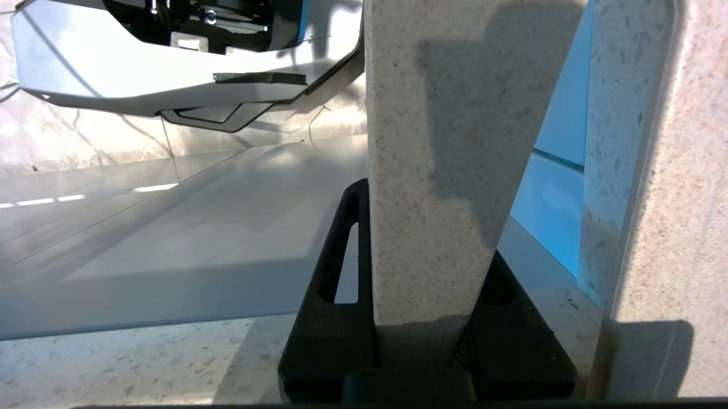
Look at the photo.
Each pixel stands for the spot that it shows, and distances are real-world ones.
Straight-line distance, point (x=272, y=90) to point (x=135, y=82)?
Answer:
about 0.233 m
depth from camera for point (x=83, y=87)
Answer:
about 0.634 m
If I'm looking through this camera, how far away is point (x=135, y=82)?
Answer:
about 0.636 m
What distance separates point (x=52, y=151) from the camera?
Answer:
about 0.902 m
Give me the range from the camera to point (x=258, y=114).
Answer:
about 0.743 m
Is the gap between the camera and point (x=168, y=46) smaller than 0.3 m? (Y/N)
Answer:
N
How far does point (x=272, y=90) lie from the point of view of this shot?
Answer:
about 0.670 m
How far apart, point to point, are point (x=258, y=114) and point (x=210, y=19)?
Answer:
about 0.185 m
